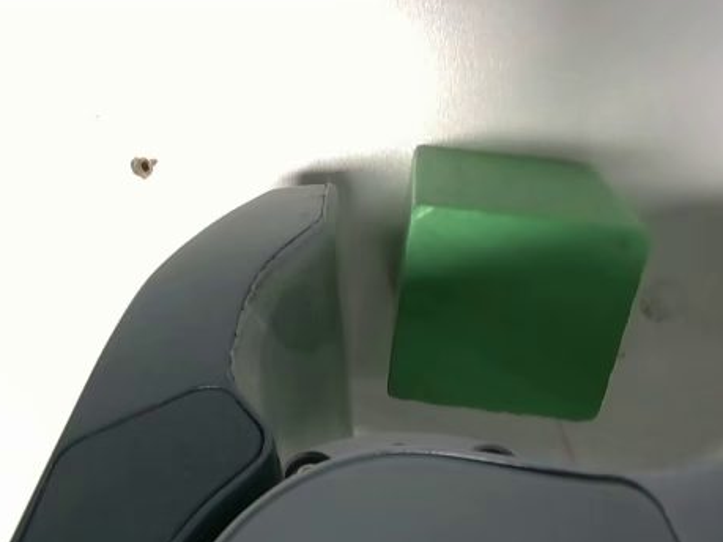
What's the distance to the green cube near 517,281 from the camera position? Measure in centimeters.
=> 10.8 centimeters
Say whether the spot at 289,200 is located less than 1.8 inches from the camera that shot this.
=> No
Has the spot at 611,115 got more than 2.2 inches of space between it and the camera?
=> Yes
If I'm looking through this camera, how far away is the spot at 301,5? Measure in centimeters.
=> 12.7 centimeters
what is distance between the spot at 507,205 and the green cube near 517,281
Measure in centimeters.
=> 1.3 centimeters
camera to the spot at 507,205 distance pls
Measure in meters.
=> 0.108 meters
